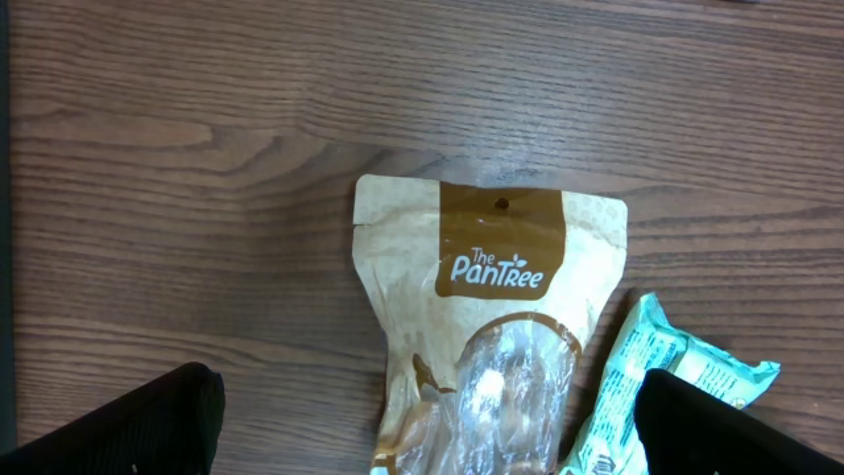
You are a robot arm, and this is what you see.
Left/right offset of the tan packet at 491,264 with respect to the end effector, in inches? 1.4 inches to the right.
Does the end effector need a leftward or rightward shift to align with the teal packet at 654,345? Right.
Approach-axis distance from fingertips to the tan packet at 491,264, please. Use inches. 4.7 inches.
How far ahead of the fingertips, along the gripper's axis, is the teal packet at 654,345, in inches? 4.4 inches.
